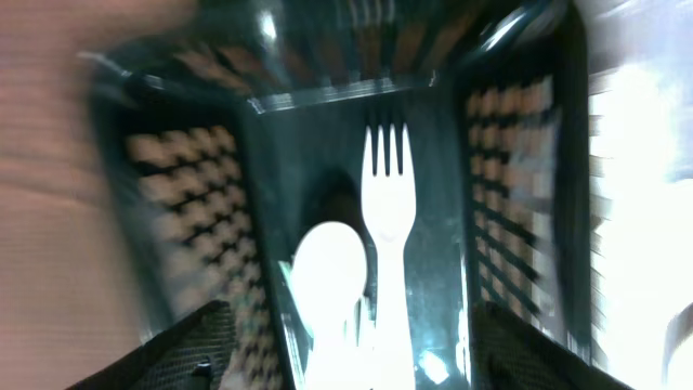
**Question:** In which direction and by how much should the end effector translate sideways to align with the white fork? Answer in cm.
**Answer:** Right 1.9 cm.

**Question:** Tell the distance of the fingers tips to the white handle at x=401, y=368. Answer in cm.
**Answer:** 11.3 cm.

